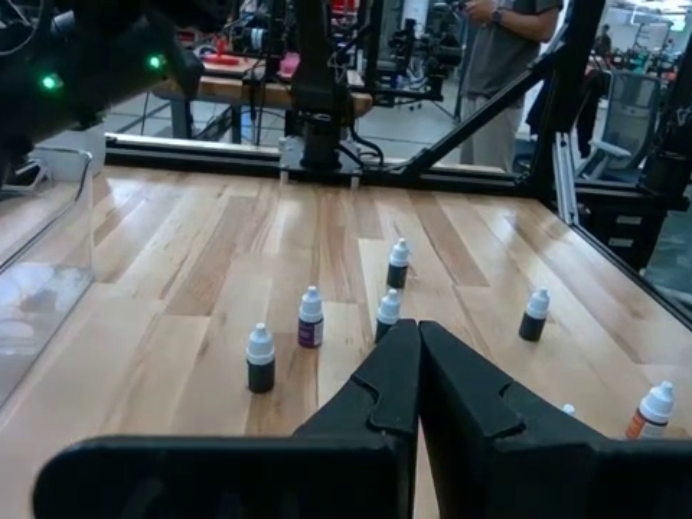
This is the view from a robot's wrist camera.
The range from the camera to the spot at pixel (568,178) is 27 inches.
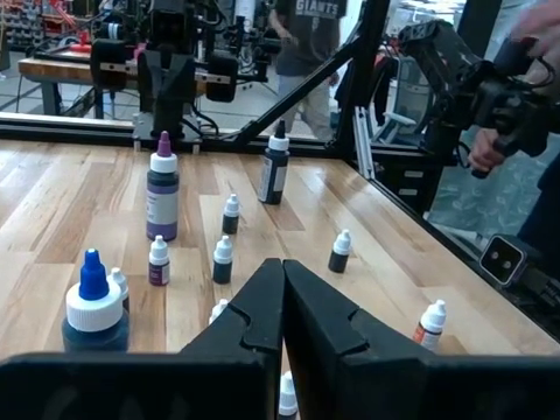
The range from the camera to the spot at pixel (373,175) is 28 inches.
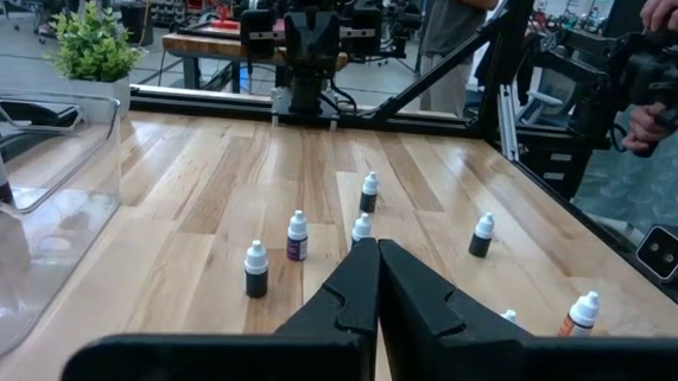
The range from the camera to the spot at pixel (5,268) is 10 inches.
